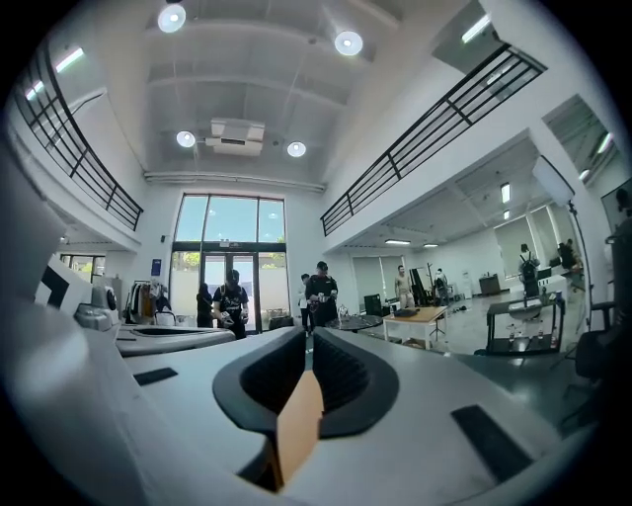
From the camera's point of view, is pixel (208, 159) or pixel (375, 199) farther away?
Pixel (208, 159).
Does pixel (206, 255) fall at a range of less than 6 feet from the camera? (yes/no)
No.
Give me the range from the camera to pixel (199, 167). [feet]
Approx. 10.4 feet.
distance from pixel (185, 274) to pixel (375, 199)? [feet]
Approx. 14.4 feet.
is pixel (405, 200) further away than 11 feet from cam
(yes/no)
No.
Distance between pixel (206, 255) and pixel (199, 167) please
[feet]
Approx. 8.0 feet.
